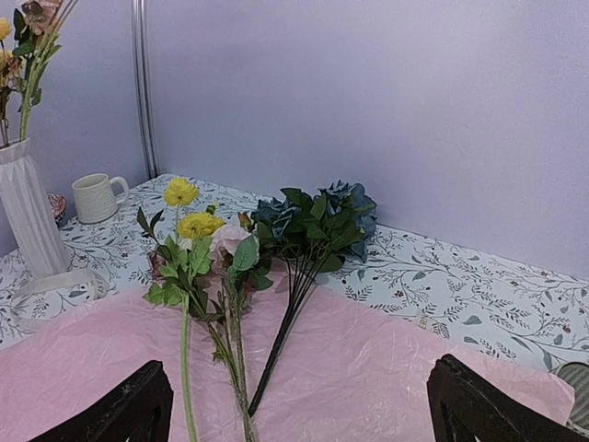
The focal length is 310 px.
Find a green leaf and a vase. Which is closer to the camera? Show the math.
Green leaf: at (246, 257), depth ≈ 42.1 cm
Vase: at (23, 195), depth ≈ 34.9 cm
Depths: 34.9 < 42.1
Closer to the camera: vase
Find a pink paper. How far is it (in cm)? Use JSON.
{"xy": [354, 367], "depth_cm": 31.3}
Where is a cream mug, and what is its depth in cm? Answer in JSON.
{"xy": [97, 204], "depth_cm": 58.8}
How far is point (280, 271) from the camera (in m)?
0.479
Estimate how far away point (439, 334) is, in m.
0.359
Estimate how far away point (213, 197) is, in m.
0.715
